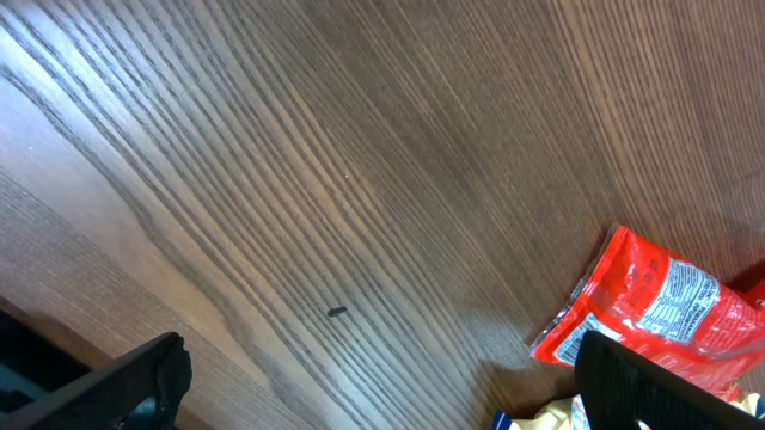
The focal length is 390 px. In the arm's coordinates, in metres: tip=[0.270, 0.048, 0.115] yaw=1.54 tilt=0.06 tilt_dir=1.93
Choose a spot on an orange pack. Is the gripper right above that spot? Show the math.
Orange pack: pixel (647, 299)
Where the gripper would land: (369, 178)
Offset right in the picture ≈ 0.170 m
Offset up in the picture ≈ -0.075 m
Picture right, in the arm's axes = (cos(yaw), sin(yaw)) = (cos(1.54), sin(1.54)) = (0.031, 1.000)
Picture up, in the arm's axes = (-sin(yaw), cos(yaw)) = (-1.000, 0.031)
Move = offset right · picture right + offset up · picture up = 0.170 · (0.031, 1.000) + (-0.075) · (-1.000, 0.031) = (0.080, 0.168) m
Target = tip + move = (0.270, 0.048) + (0.080, 0.168) = (0.350, 0.216) m
Length of the move = √(0.080² + 0.168²) = 0.186 m
Lined up (within 0.02 m)? 0.186 ≥ 0.02, so no
